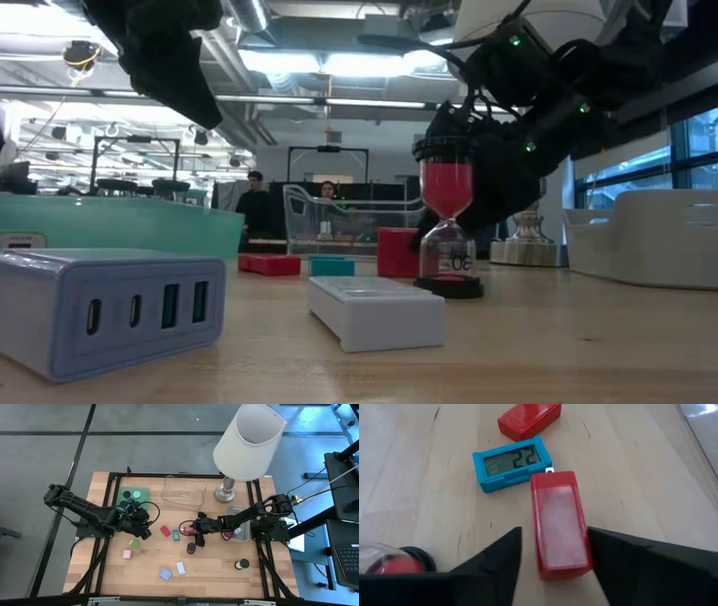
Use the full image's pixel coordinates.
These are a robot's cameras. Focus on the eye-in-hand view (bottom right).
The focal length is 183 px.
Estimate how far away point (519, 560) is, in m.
0.09
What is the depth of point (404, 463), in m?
0.18
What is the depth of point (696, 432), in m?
0.18
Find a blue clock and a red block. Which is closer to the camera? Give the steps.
Blue clock: at (513, 463), depth: about 15.6 cm
Red block: at (559, 523), depth: about 9.7 cm
Comparison: 9.7 < 15.6
Answer: red block
